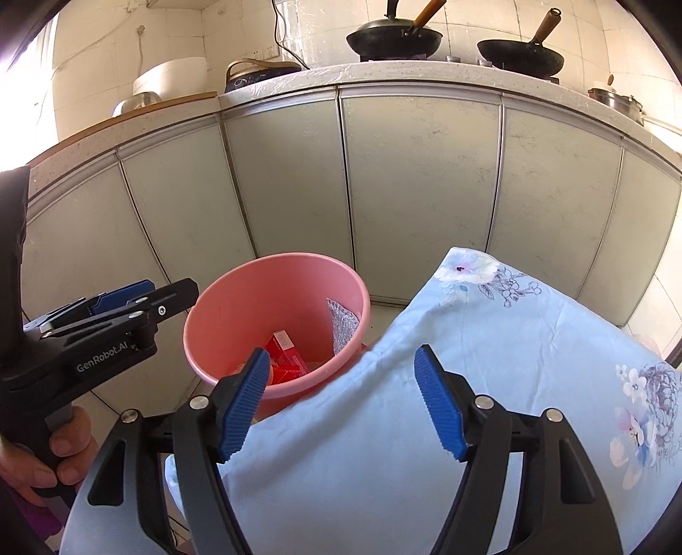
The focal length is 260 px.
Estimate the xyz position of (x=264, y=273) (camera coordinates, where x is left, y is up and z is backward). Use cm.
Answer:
(11.5, 1.3, -37.6)

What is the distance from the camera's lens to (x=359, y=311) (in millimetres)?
304

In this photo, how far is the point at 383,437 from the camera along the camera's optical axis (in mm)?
175

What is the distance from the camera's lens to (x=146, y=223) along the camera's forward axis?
484mm

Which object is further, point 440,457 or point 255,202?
point 255,202

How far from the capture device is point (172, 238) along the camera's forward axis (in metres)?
0.574

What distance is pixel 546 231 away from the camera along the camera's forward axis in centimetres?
55.1

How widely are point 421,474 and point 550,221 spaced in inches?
27.81

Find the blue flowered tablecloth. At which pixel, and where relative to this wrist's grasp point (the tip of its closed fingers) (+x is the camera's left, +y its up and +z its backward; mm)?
[490,363], offset (-140, -41, -82)

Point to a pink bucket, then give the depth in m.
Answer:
(239, 312), 0.366 m

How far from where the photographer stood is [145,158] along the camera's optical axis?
435 millimetres

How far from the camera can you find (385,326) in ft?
2.807

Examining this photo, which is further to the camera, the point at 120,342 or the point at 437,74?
the point at 437,74

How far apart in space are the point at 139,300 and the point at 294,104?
2.156 ft

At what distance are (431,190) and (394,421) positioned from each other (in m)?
0.580

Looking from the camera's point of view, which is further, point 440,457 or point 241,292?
point 241,292

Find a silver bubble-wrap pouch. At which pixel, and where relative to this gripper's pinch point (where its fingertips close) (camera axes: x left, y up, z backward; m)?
[341,325], offset (0.001, -0.023, -0.230)

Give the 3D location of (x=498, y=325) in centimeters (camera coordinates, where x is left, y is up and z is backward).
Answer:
(-16.7, -4.6, -24.3)

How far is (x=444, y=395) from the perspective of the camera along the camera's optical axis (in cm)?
8.0

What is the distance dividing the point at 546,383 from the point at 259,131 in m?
0.820
